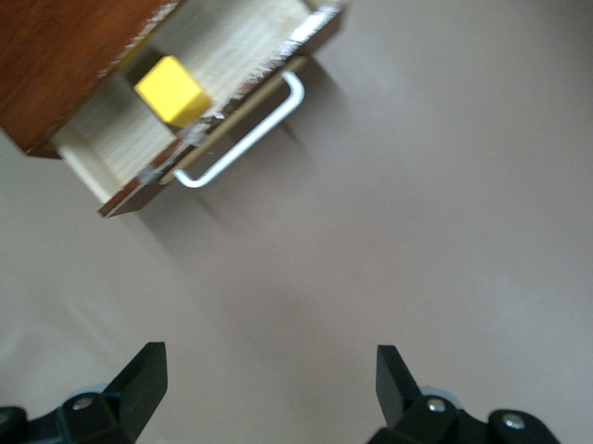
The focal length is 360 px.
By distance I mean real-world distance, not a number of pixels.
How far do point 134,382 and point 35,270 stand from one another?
1.965 feet

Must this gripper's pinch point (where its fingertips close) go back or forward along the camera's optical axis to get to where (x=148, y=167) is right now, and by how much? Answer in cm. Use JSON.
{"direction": "forward", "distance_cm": 19.5}

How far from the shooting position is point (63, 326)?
593 mm

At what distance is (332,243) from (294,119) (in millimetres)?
193

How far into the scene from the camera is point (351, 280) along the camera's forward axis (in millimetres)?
549

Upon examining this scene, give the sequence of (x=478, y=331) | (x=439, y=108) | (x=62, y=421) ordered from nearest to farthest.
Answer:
(x=62, y=421) → (x=439, y=108) → (x=478, y=331)

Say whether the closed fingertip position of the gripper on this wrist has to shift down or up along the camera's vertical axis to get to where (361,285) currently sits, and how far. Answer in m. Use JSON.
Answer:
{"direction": "down", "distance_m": 0.035}

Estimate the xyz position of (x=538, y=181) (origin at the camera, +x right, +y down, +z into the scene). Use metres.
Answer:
(0.346, -0.060, 0.512)

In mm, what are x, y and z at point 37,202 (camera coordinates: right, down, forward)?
(-420, -34, 570)

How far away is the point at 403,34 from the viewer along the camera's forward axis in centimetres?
50.3

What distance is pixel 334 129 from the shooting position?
0.525m

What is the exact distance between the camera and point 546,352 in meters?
0.540

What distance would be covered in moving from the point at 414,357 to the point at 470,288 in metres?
0.137

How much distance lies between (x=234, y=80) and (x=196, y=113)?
5.9cm

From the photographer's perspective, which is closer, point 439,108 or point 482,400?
point 439,108

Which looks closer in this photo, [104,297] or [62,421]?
[62,421]

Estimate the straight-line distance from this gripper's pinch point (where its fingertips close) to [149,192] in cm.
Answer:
30.4

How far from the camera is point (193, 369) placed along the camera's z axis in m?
0.586

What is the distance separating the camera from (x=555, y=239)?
1.705 ft

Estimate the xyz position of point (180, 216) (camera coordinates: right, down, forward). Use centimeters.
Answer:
(-18.5, -1.0, 55.7)

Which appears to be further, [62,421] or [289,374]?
[289,374]

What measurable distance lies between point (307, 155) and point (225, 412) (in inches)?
17.27

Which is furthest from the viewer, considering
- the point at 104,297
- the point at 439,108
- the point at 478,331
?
the point at 104,297

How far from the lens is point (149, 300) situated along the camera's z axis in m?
0.577

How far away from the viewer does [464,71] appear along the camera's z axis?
502 millimetres

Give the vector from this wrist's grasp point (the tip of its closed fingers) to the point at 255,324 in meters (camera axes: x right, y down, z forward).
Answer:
(-0.058, 0.101, 0.405)

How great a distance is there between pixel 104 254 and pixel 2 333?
235 mm
